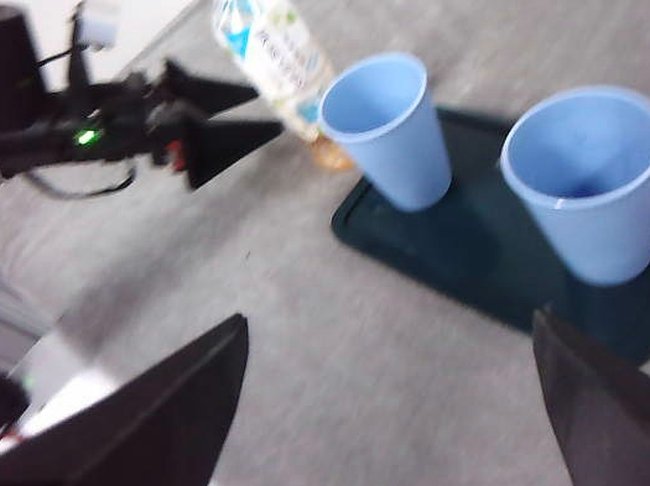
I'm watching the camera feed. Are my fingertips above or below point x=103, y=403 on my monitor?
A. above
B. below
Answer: A
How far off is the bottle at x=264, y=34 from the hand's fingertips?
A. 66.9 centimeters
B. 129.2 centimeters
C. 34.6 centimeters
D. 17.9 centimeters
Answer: C
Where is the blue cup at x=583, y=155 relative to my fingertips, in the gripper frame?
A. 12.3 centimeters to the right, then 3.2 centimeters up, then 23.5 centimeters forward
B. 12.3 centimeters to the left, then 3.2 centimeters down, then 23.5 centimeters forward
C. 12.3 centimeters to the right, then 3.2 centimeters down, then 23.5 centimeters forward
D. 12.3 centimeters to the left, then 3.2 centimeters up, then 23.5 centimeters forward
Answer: C
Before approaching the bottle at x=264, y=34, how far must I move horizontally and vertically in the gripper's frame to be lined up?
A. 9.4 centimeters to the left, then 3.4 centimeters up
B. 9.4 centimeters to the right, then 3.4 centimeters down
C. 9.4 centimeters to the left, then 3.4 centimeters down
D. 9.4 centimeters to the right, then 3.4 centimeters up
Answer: A
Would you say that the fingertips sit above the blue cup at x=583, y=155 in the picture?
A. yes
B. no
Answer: B
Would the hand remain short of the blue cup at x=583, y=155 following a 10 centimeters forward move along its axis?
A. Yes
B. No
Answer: A
